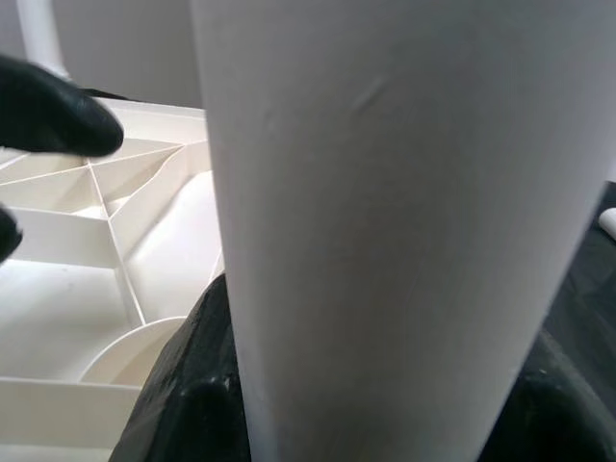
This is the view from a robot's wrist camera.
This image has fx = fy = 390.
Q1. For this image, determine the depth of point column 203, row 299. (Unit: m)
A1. about 0.068 metres

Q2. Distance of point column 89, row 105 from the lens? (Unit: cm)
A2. about 12.9 centimetres

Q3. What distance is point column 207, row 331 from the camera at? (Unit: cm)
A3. about 6.2 centimetres

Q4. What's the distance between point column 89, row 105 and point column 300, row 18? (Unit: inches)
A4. about 4.5 inches

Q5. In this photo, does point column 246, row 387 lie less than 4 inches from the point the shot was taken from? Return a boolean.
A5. true

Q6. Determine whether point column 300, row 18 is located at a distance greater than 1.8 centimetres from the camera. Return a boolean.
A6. true

